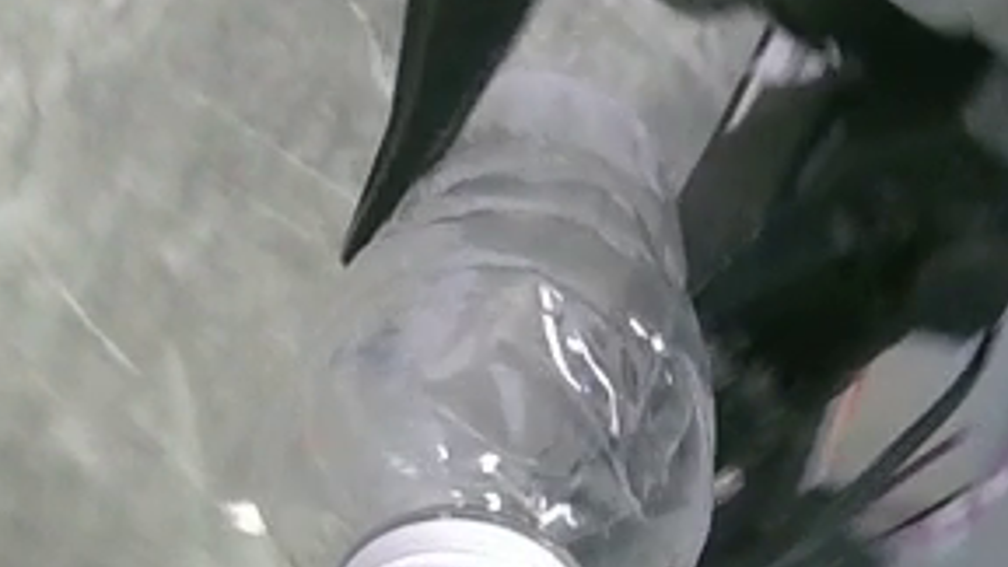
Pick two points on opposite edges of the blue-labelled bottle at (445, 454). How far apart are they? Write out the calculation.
Real size ≈ 5.6 cm
Edges: (303, 409), (703, 536)
Apparent size = √((703 - 303)² + (536 - 409)²) = 420 px
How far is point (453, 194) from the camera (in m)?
0.23
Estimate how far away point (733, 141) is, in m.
0.28
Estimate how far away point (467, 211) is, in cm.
21.2
